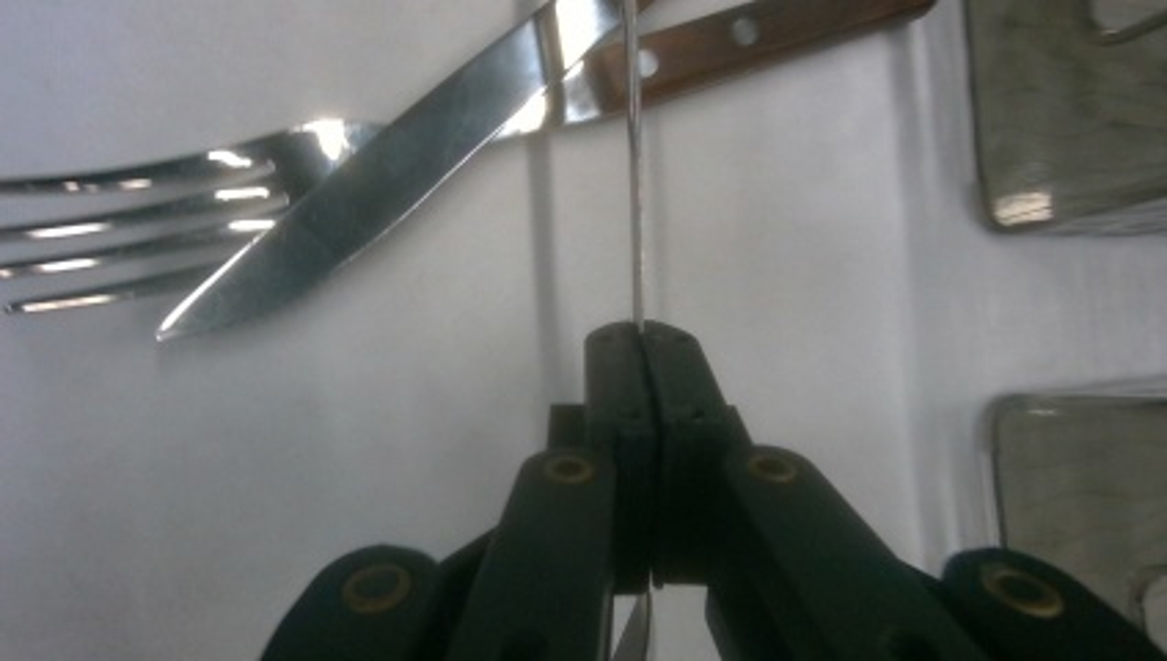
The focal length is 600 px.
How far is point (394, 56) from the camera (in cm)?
12.0
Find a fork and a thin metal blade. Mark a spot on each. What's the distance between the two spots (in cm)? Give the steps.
Fork: pixel (254, 174), depth ≈ 11.0 cm
Thin metal blade: pixel (392, 174), depth ≈ 11.1 cm
Offset in the image plane ≈ 2.5 cm
Depth offset = 11.1 - 11.0 = 0.1 cm
Straight-line distance = sqrt(offset in the image plane^2 + depth offset^2) = sqrt(2.5^2 + 0.1^2) = 2.5 cm
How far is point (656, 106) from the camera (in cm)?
13.6
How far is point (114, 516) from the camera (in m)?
0.102
